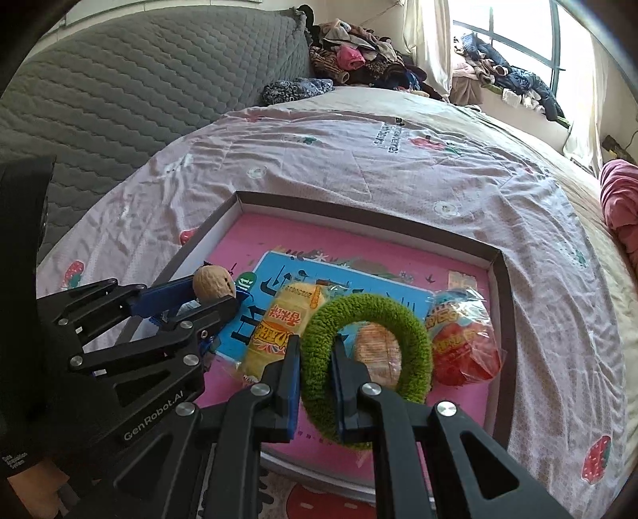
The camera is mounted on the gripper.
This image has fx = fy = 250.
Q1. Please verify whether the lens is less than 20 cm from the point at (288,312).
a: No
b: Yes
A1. b: Yes

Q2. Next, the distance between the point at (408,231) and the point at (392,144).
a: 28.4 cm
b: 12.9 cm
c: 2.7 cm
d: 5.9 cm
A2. a: 28.4 cm

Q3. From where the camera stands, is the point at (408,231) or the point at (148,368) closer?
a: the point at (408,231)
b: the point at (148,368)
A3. b: the point at (148,368)

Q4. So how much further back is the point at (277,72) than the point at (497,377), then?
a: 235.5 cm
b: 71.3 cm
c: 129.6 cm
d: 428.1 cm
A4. b: 71.3 cm

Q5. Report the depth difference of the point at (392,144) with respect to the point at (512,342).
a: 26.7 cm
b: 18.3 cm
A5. a: 26.7 cm

